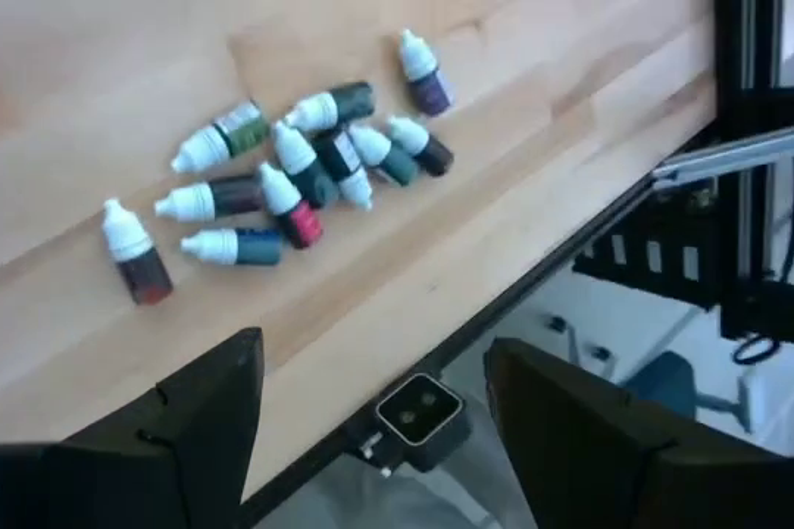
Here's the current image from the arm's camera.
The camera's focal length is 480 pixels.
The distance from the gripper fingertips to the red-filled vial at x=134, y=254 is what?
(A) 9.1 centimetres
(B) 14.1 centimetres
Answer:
B
